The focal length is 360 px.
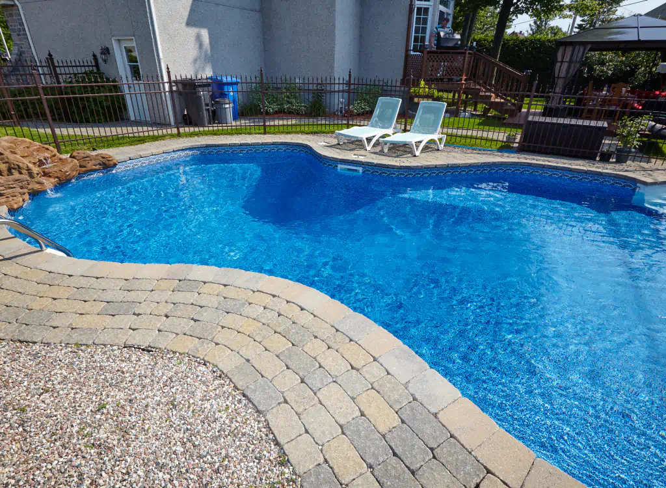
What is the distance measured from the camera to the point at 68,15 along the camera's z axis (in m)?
11.3

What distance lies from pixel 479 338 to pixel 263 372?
2.41 meters

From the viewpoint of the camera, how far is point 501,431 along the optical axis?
2404 mm

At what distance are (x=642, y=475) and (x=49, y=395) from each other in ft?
14.0

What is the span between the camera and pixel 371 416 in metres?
2.44

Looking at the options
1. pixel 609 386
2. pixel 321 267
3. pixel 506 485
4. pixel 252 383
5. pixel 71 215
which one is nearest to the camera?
pixel 506 485

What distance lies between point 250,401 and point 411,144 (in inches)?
289

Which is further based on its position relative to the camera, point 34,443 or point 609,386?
point 609,386

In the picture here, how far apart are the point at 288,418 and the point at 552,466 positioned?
5.45ft

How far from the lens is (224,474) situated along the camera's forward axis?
206 cm

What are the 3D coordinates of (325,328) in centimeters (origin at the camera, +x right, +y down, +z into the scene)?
(-7, 76, 321)

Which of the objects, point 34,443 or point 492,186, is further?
point 492,186

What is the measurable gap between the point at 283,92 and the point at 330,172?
4303 millimetres

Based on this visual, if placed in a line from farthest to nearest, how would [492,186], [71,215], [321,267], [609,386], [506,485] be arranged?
[492,186] > [71,215] > [321,267] > [609,386] > [506,485]

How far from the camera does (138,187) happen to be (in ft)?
24.7

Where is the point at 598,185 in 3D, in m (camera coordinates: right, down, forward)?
(5.72, -1.27, 7.71)

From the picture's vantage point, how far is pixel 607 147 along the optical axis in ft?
30.4

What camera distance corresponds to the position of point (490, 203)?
23.9ft

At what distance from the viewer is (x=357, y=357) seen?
9.59 ft

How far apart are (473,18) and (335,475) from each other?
24.2 m

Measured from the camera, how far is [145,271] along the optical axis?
3.97 metres

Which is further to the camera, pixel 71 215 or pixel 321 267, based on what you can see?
pixel 71 215

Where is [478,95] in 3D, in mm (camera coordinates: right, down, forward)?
(5776, -5879, 14242)
